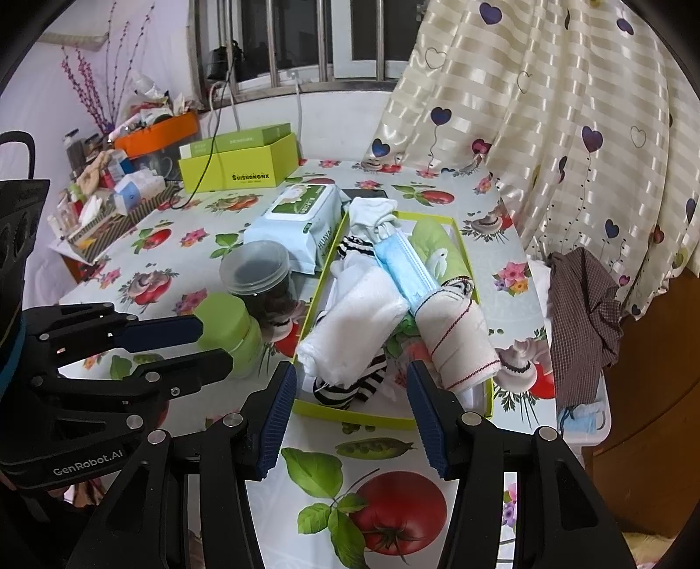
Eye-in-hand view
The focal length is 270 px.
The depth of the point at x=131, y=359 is 0.225 meters.
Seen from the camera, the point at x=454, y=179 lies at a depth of 0.534 meters.
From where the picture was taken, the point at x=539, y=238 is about 0.583 meters away.
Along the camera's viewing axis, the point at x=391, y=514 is 0.140 meters out.
